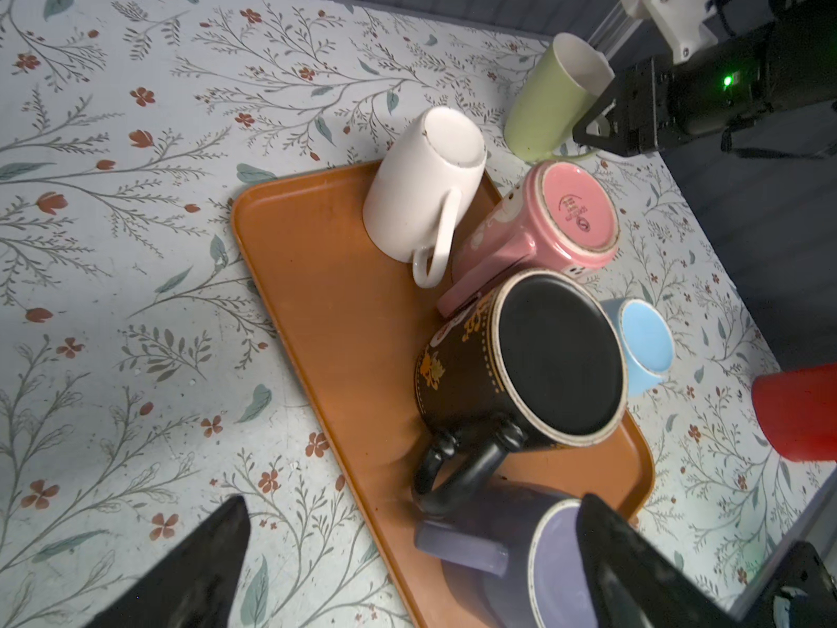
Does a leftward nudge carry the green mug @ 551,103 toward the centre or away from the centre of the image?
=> toward the centre
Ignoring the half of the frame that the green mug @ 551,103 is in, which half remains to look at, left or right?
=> left
